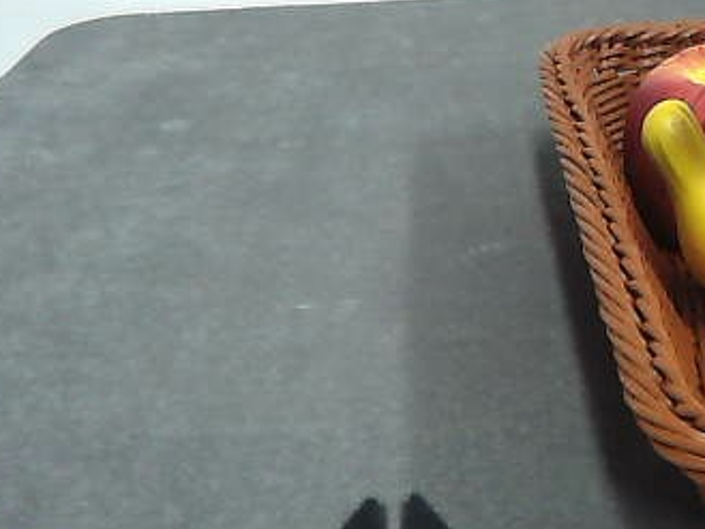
Guess how far the spot at pixel column 52, row 240 is from the lens. Use cm.
Approximately 43.6 centimeters.

What depth would a depth sensor at the camera report for the spot at pixel column 249, row 395 in cm?
Approximately 33.1 centimeters.

Which sits closer to the camera, the spot at pixel column 183, row 478 or the spot at pixel column 343, row 249, in this frame?
The spot at pixel column 183, row 478.

Determine whether the spot at pixel column 228, row 444 is positioned at a distance of less than 43 centimeters from the camera.
Yep.

Along the viewing direction, how far away is the spot at pixel column 236, row 405 in cm?
Approximately 32.7 centimeters.

Can you tell how far the spot at pixel column 356, row 324 is from the camera in cm?
Approximately 36.3 centimeters.

I'm wondering how far the spot at pixel column 228, row 444 is from the spot at pixel column 343, row 249. Use cm.
Approximately 12.3 centimeters.

